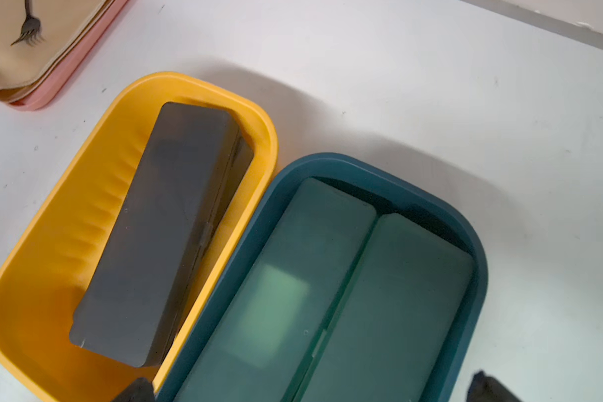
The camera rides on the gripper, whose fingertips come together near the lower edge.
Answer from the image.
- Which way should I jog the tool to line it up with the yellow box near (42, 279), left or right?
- left
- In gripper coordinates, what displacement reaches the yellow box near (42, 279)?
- left by 23.4 cm, then down by 9.6 cm, then forward by 16.7 cm
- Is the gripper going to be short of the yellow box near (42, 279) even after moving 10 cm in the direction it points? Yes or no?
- yes
